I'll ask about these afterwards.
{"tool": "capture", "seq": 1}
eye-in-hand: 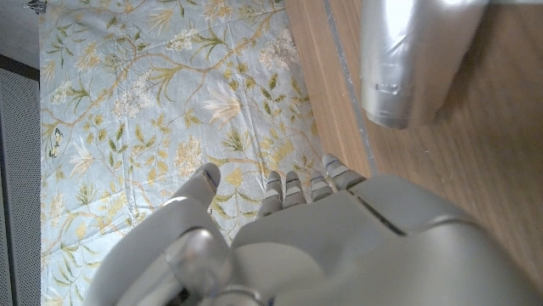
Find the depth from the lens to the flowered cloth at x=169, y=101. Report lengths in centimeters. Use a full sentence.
By my estimate, the flowered cloth at x=169, y=101 is 51.1 cm from the camera.

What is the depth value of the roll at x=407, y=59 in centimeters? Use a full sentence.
The camera's distance to the roll at x=407, y=59 comes out to 9.5 cm.

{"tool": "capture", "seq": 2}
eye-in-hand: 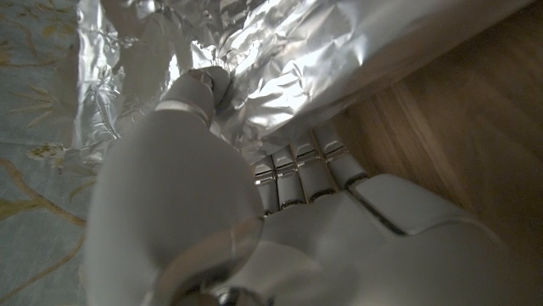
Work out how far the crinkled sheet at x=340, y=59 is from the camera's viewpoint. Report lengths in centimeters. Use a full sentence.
The crinkled sheet at x=340, y=59 has a depth from the camera of 8.2 cm.

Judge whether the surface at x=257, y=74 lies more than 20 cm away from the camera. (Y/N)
N

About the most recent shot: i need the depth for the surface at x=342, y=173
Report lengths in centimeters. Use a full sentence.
From where the picture was taken, the surface at x=342, y=173 is about 9.0 cm away.

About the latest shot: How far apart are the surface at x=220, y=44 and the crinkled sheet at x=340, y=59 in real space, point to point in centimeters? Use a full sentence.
The distance from the surface at x=220, y=44 to the crinkled sheet at x=340, y=59 is 6.7 cm.

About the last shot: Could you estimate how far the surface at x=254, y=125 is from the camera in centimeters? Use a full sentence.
The estimated depth of the surface at x=254, y=125 from the camera is 10.5 cm.

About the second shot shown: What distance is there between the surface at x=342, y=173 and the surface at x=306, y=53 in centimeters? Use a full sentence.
The segment joining the surface at x=342, y=173 and the surface at x=306, y=53 has a length of 5.5 cm.

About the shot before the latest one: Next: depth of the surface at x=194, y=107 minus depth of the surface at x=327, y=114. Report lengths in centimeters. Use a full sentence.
Seen from the camera, the surface at x=194, y=107 lies further off than the surface at x=327, y=114 by about 11.4 cm.

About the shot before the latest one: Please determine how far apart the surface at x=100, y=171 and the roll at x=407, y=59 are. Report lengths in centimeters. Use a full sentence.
The direct distance between the surface at x=100, y=171 and the roll at x=407, y=59 works out to 66.9 cm.

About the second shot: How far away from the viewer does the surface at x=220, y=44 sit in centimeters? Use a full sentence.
The range from the camera to the surface at x=220, y=44 is 10.8 cm.

